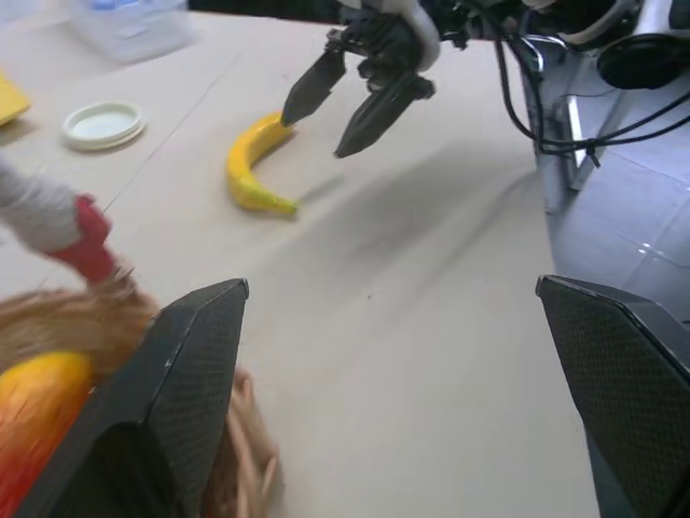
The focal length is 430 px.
**camera to the spot at pixel [472, 248] distance pls**
35.6cm

**Can you tell how much farther the camera is from the spot at pixel [138, 182] than from the spot at pixel [178, 490]?**
35.8cm

**From where this photo was taken, how far away is the spot at pixel [253, 198]?**
37.3cm

**Depth to the spot at pixel [424, 247], please.**
35.4cm

**which one is more distant the spot at pixel [613, 341] or the spot at pixel [122, 168]**
the spot at pixel [122, 168]

**Using depth, how far is the spot at pixel [138, 182] from the spot at pixel [424, 247]?**
28.4cm

